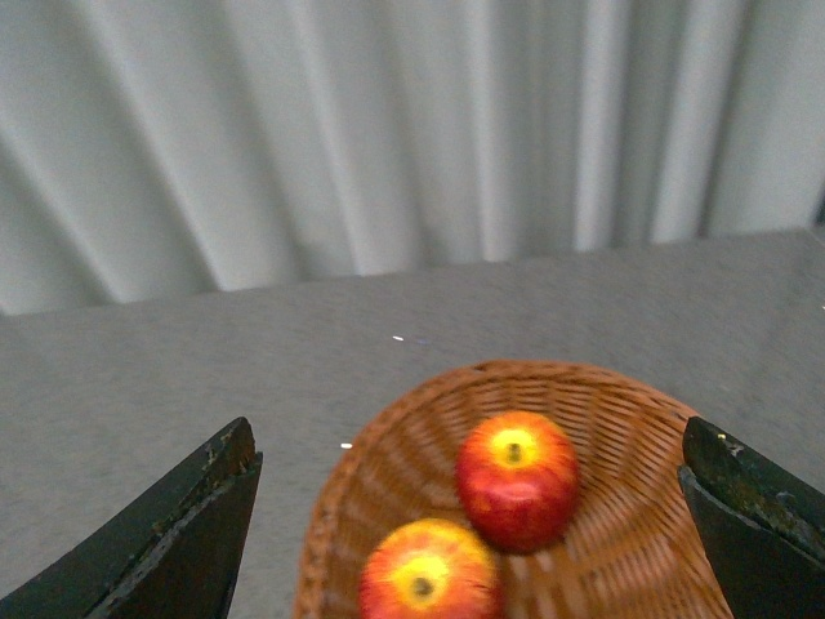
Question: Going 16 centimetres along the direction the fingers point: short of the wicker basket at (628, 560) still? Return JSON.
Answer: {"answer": false}

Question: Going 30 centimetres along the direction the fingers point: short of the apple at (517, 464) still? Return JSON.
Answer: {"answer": false}

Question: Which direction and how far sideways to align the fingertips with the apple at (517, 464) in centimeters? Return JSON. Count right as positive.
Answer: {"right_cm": 4.6}

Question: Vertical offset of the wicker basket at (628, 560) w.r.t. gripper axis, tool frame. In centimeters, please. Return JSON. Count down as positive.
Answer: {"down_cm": 19.2}

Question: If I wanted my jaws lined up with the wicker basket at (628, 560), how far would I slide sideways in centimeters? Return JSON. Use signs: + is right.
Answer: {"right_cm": 11.3}

